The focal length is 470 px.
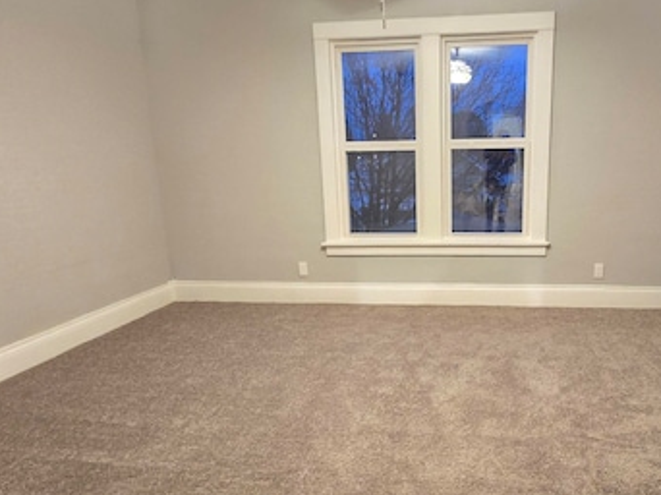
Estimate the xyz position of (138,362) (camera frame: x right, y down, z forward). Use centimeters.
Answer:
(-112, 72, 320)

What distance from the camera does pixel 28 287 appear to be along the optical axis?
3339 millimetres

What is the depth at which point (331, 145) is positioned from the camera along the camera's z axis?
3928mm

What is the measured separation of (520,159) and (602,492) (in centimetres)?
266

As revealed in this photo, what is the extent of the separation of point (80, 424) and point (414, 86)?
3.06 metres

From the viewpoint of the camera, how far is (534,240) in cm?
350

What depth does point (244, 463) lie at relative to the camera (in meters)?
2.00

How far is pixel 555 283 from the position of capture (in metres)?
3.51

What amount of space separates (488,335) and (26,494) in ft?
8.09

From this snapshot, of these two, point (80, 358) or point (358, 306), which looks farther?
point (358, 306)

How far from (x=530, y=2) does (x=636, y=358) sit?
2.57m

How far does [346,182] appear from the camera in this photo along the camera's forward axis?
4038mm

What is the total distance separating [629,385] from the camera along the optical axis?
2.19m

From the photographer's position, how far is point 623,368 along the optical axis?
239cm

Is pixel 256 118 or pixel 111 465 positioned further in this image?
pixel 256 118

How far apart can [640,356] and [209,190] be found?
3.50 m

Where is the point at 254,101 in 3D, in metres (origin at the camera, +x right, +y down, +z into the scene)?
(-0.53, -1.14, 4.05)

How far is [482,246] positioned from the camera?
363cm

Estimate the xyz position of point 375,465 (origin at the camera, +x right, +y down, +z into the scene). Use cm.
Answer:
(20, 88, 185)

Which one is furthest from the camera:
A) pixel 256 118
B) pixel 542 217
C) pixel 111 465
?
pixel 256 118

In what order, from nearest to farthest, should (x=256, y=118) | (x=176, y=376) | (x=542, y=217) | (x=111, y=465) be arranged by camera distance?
(x=111, y=465), (x=176, y=376), (x=542, y=217), (x=256, y=118)

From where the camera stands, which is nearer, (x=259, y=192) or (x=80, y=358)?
(x=80, y=358)

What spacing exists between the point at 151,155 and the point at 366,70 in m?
1.89
